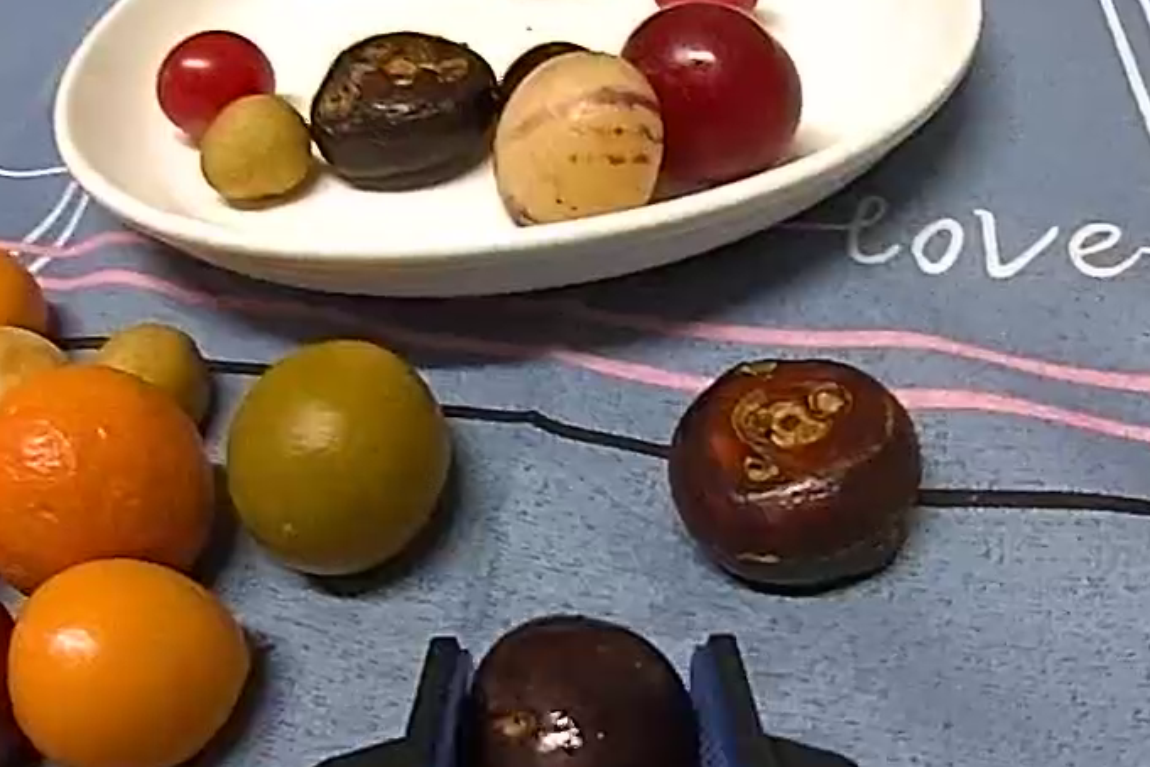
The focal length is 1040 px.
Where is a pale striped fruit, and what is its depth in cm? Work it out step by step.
Position in the image: (578, 137)
Edge pixels: (491, 149), (661, 122)
Apparent size = sqrt((661 - 491)^2 + (149 - 122)^2) = 172 px
Physical size: about 3.4 cm
Depth = focal length * physical size / apparent size = 1040 * 3.4 / 172 = 20.6 cm
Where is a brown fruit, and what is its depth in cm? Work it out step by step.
Position in the image: (792, 472)
Edge pixels: (667, 476), (921, 476)
Apparent size = 921 - 667 = 254 px
Physical size: about 4.1 cm
Depth = focal length * physical size / apparent size = 1040 * 4.1 / 254 = 16.8 cm
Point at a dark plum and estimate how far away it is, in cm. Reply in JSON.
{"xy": [581, 750], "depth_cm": 10.4}
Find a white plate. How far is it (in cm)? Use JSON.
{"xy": [873, 151], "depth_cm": 19.5}
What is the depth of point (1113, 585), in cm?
15.3
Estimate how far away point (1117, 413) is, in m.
0.17
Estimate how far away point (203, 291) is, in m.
0.23
